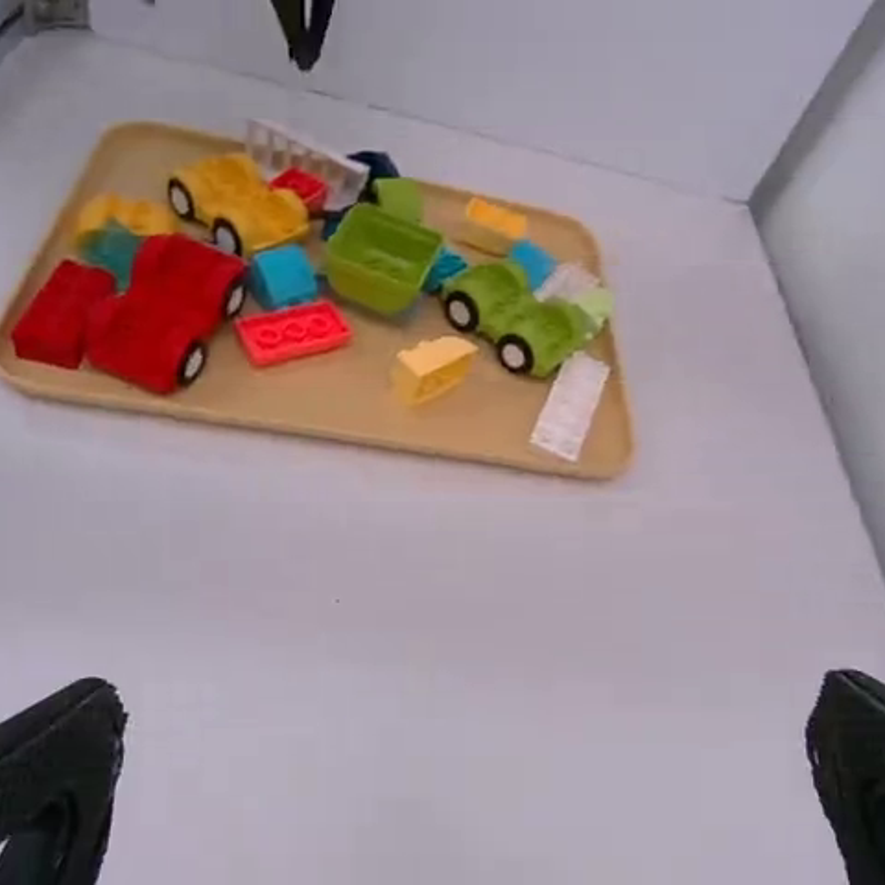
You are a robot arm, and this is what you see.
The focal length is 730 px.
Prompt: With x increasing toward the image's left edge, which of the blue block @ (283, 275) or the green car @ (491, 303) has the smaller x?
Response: the green car

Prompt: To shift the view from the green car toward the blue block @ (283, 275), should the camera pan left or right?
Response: left

